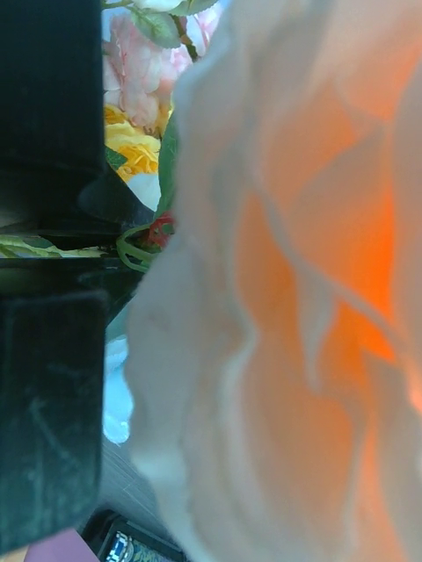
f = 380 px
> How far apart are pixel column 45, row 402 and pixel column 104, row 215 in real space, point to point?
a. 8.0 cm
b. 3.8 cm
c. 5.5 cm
c. 5.5 cm
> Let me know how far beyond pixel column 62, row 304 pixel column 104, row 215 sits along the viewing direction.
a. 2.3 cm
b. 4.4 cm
b. 4.4 cm
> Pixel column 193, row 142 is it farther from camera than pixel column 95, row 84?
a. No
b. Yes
b. Yes
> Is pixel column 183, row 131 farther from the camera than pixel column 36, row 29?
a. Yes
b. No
a. Yes
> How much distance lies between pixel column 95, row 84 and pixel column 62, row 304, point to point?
2.1 cm
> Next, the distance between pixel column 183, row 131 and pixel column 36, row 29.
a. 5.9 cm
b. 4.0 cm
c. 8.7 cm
b. 4.0 cm
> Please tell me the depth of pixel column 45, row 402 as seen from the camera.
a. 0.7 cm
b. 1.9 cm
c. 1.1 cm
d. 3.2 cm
d. 3.2 cm
